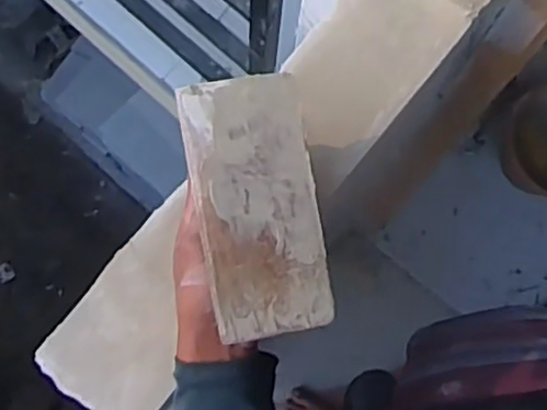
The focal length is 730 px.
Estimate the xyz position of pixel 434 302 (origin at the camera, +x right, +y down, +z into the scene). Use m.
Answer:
(0.344, 0.207, 1.560)

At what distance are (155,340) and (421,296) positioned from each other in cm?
109.6

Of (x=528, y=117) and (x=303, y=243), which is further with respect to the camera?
(x=528, y=117)

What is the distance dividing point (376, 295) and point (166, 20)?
0.774 metres

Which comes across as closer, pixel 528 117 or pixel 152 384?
pixel 152 384

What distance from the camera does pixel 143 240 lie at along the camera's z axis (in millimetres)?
556

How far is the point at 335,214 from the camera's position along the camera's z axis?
1.532m

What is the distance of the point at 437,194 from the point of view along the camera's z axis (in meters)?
1.606

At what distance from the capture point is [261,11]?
45.20 inches

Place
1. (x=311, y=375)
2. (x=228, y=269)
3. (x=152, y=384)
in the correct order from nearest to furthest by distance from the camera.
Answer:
(x=228, y=269), (x=152, y=384), (x=311, y=375)

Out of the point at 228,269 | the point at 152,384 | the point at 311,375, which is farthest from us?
the point at 311,375

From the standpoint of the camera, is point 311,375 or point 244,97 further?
point 311,375

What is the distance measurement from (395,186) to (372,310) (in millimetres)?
272

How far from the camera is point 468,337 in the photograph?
0.708m

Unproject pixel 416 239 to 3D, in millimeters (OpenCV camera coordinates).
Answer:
(309, 75, 1585)

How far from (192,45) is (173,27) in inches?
2.28

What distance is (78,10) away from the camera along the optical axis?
1.922 m

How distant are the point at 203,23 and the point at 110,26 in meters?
0.598

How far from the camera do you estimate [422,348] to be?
713mm

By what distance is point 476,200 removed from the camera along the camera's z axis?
1.614 metres

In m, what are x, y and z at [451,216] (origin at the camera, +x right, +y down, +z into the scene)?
(0.389, 0.025, 1.601)

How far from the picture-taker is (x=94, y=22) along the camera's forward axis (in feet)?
6.339

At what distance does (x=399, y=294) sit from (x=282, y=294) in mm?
1108
